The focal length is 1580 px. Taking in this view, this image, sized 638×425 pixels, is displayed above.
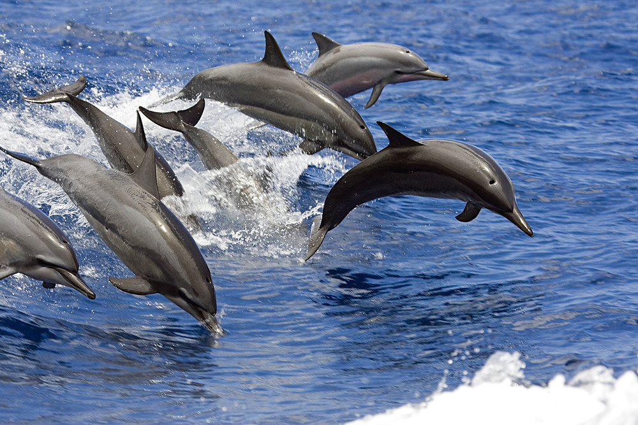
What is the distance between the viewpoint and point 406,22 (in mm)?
46594

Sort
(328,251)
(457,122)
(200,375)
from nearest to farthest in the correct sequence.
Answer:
1. (200,375)
2. (328,251)
3. (457,122)

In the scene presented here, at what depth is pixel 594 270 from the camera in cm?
1716

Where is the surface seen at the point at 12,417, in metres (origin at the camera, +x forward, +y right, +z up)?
(11.00, -2.13, -1.43)

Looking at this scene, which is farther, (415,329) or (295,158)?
(295,158)

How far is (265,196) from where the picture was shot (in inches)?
818

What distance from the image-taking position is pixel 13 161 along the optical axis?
21094 millimetres

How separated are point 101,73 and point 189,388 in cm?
2222

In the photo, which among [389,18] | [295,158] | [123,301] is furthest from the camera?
[389,18]

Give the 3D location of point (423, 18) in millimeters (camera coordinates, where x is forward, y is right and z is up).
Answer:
(48094, 3192, 5918)

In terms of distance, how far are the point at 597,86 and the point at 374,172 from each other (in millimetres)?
19864

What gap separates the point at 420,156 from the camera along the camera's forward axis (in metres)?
15.0

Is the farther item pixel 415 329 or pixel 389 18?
pixel 389 18

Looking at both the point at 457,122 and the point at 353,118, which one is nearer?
the point at 353,118

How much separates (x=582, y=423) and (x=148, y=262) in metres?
4.00

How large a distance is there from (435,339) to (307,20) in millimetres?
33634

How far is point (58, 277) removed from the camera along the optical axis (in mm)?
13125

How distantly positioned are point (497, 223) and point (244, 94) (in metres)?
3.97

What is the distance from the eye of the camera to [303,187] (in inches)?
923

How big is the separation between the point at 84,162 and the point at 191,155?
9.46m

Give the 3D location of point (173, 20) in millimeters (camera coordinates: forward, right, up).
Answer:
(47156, -4328, 5746)

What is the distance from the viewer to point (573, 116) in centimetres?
3047

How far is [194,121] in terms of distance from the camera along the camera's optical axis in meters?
19.7
